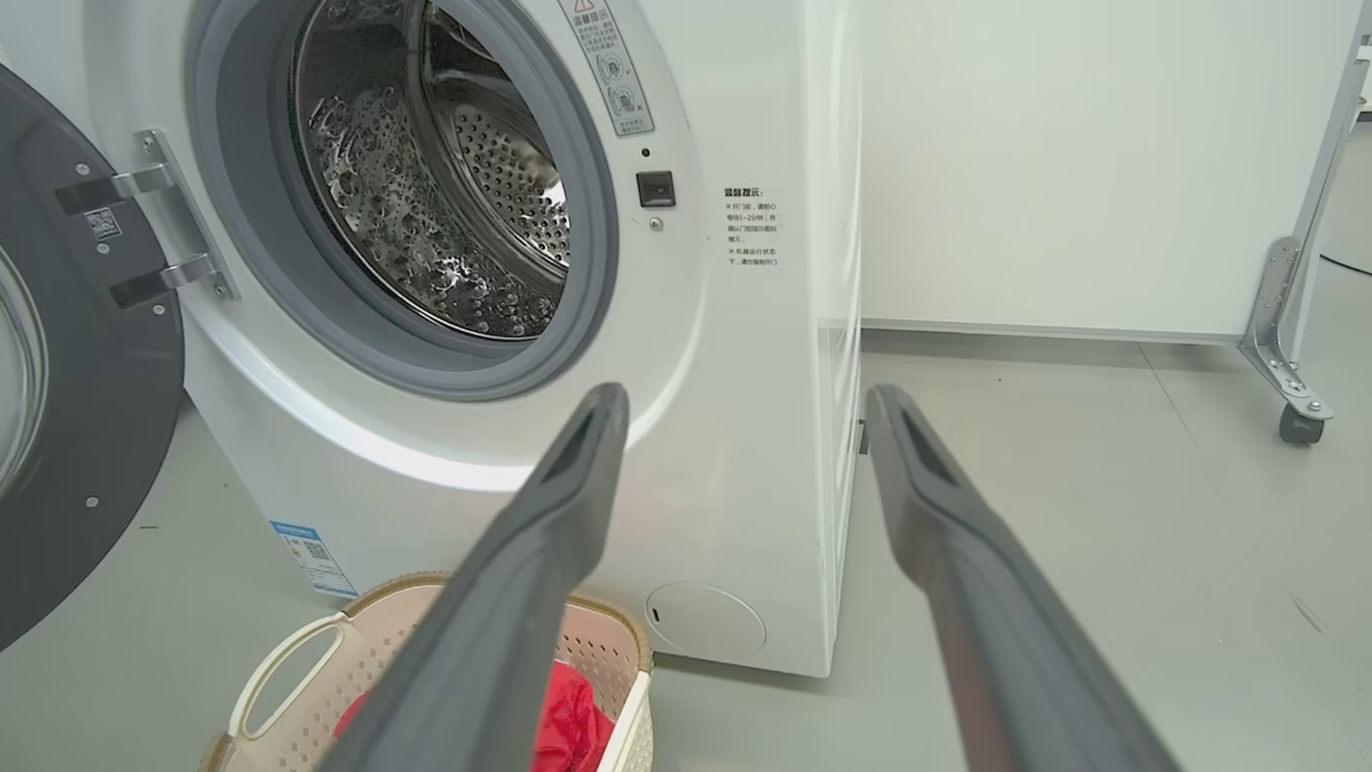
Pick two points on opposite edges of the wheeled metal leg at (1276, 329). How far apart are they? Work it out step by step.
Actual size ≈ 24.7 cm
Endpoints: (1264, 265), (1298, 443)
Size in pixels = √((1298 - 1264)² + (443 - 265)²) = 181 px
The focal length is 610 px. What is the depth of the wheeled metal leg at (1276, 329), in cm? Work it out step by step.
Depth = focal length · actual size / size in pixels = 610 · 24.7 / 181 = 83.2 cm
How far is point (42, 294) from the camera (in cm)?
38.2
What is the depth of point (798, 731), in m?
0.538
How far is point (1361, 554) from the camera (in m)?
0.628
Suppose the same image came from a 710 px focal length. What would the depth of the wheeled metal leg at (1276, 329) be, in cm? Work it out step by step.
Depth = focal length · actual size / size in pixels = 710 · 24.7 / 181 = 96.9 cm
